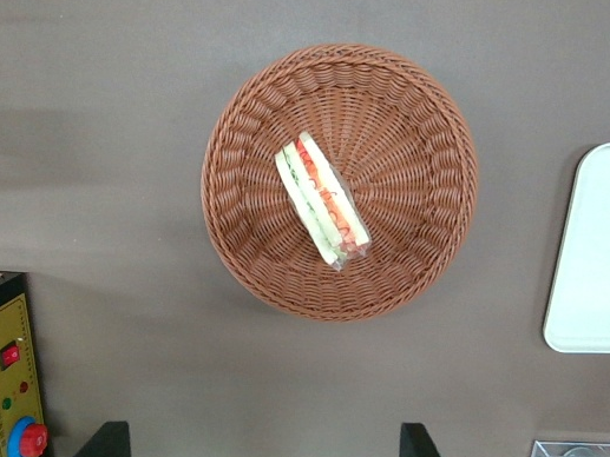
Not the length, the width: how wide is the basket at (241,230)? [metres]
~0.292 metres
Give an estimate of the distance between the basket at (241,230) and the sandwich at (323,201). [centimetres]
~12.3 centimetres
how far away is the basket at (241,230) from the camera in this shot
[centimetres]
~53.2 centimetres
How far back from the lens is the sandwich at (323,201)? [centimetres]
~45.3 centimetres
